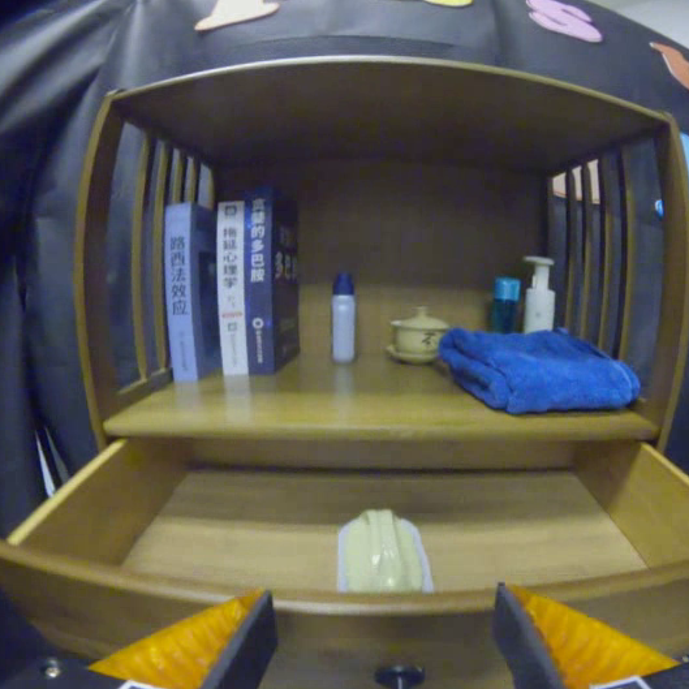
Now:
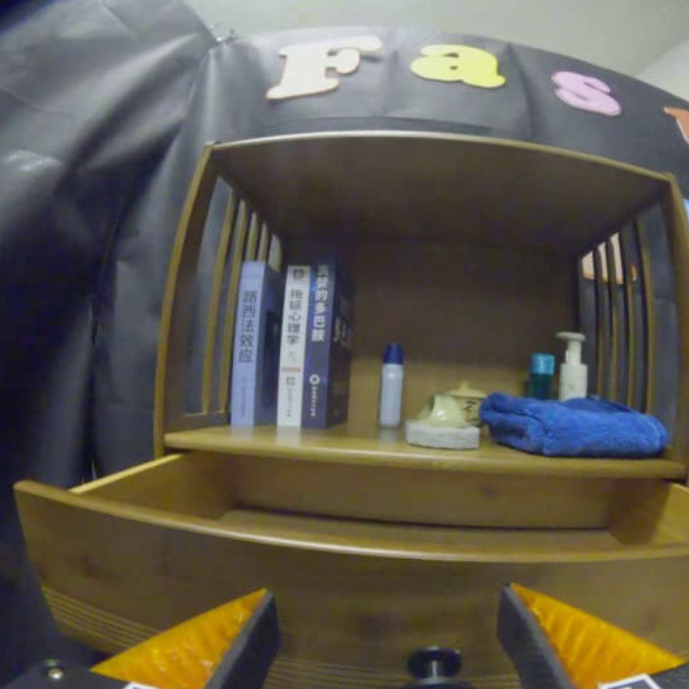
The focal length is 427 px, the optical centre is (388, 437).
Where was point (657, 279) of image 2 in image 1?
[639, 205]
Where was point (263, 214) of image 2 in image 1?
[188, 147]
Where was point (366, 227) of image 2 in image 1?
[307, 148]
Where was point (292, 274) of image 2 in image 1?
[224, 211]
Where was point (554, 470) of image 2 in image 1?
[518, 433]
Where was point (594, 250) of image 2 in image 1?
[568, 172]
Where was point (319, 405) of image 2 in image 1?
[266, 350]
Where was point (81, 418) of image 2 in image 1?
[23, 382]
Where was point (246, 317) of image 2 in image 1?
[176, 265]
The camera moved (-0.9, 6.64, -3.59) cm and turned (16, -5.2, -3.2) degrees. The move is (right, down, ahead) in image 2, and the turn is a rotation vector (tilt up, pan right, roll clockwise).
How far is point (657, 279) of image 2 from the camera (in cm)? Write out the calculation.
In image 1: (639, 205)
Lens distortion: too large to triangulate
Depth by eye ≈ 71.6 cm
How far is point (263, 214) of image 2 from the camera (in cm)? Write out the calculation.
In image 1: (188, 147)
Lens distortion: too large to triangulate
Depth by eye ≈ 56.2 cm
